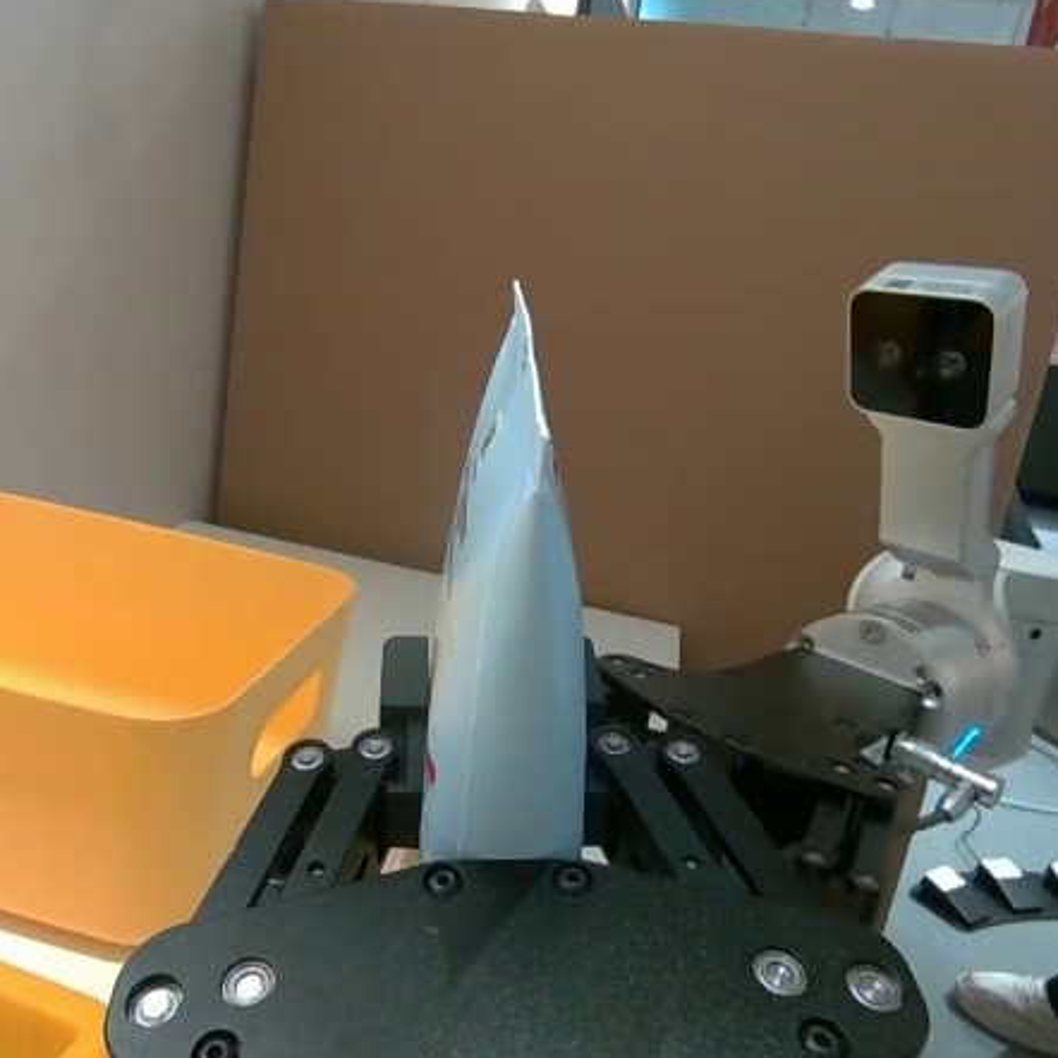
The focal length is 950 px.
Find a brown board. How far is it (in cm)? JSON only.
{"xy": [649, 269], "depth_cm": 80.7}
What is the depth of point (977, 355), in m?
0.258
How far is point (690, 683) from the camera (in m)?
0.260
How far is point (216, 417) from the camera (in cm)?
97.6
